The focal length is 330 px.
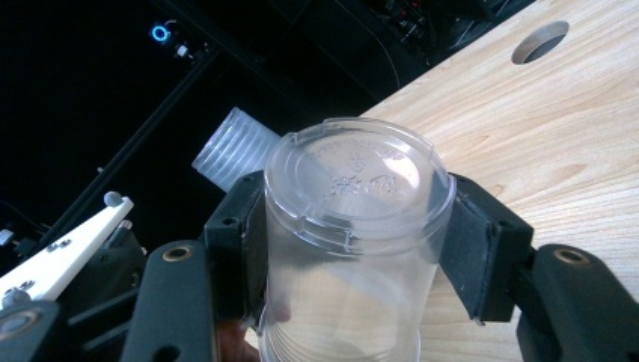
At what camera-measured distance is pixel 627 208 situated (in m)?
0.171

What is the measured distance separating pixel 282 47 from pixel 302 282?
1460mm

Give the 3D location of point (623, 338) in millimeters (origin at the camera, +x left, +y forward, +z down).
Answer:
(-46, 49, 24)

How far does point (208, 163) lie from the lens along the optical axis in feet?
0.674

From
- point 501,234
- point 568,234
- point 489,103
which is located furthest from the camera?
point 489,103

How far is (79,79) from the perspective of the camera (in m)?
1.180

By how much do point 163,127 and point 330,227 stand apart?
1371mm

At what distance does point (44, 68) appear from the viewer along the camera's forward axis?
1134 millimetres

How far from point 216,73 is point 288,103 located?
334 mm

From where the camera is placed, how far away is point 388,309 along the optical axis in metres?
0.094

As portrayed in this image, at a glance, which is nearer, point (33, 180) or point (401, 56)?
point (33, 180)

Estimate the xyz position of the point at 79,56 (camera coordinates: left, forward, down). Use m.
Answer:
(0.867, 1.176, -0.453)

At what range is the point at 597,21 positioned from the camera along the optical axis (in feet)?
0.868

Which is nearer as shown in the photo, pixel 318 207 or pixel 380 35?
pixel 318 207

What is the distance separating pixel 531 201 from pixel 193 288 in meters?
0.228

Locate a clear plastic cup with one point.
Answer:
[350, 227]

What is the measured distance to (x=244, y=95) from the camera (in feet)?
4.728

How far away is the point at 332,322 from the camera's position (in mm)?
95
